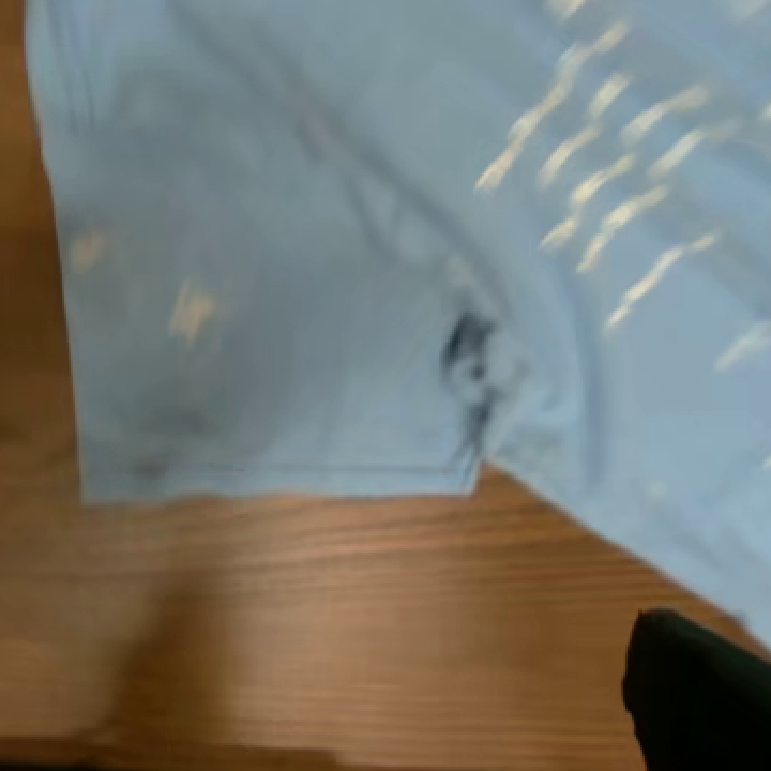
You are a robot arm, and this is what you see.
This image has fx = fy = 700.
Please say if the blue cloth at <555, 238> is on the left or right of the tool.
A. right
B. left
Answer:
A
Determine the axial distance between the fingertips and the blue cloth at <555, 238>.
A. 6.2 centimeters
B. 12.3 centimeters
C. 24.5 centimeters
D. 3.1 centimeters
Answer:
C
